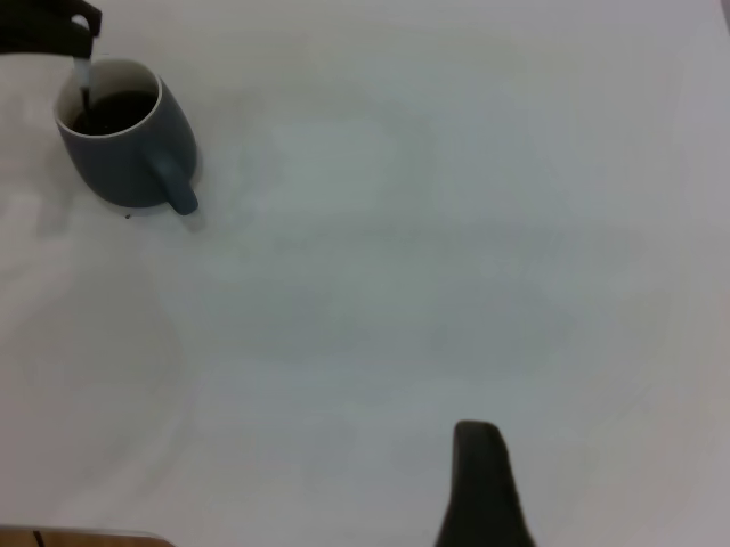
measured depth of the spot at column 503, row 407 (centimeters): 50.4
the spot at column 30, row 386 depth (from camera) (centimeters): 51.7
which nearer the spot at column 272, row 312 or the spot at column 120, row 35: spot at column 272, row 312
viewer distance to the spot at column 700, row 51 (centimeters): 67.6
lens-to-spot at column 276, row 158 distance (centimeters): 61.8
